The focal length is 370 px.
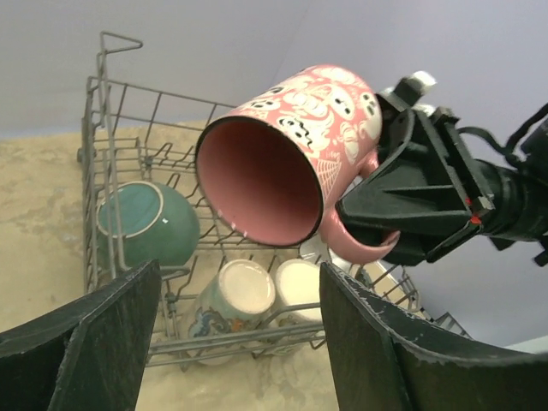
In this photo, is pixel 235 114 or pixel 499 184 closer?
pixel 235 114

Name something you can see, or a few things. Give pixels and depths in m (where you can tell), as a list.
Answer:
- rack (112, 128)
- teal bowl (146, 223): 0.465 m

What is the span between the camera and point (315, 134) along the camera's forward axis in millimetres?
197

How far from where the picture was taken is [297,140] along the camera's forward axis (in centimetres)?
18.7

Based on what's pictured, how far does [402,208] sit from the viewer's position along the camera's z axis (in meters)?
0.227

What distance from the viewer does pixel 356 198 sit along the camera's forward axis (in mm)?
219

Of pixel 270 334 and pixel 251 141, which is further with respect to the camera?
pixel 270 334

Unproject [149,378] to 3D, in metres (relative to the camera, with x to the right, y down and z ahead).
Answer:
(-0.166, 0.231, 0.481)

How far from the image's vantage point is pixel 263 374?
56.1 centimetres

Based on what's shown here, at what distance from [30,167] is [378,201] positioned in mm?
629

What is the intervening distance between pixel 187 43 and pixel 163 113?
17.5 cm

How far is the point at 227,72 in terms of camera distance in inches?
35.31

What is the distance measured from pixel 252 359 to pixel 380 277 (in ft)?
1.225

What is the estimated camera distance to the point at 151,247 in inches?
18.05

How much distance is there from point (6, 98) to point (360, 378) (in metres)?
0.730

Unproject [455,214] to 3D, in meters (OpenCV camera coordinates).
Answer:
(0.109, 0.005, 0.227)

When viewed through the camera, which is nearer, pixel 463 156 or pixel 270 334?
pixel 463 156

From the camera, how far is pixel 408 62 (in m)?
0.786
